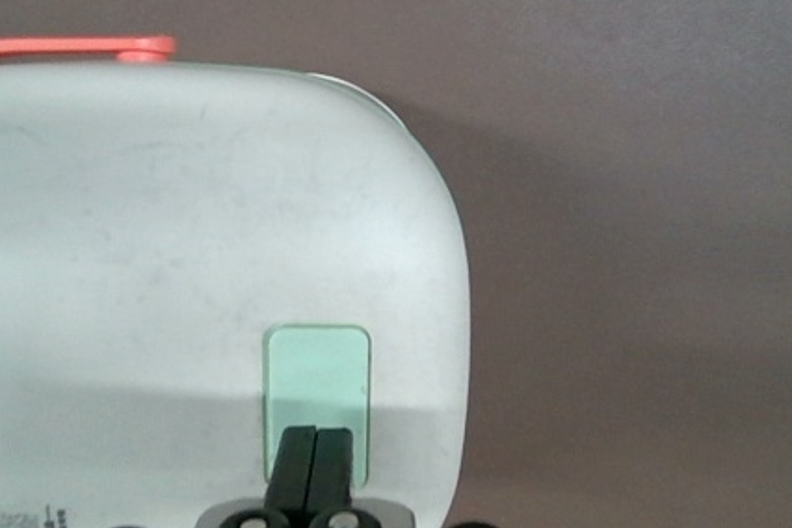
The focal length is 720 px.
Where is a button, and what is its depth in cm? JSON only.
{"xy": [320, 372], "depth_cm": 17.0}
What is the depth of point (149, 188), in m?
0.164
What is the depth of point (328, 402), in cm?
17.1
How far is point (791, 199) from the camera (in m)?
0.341
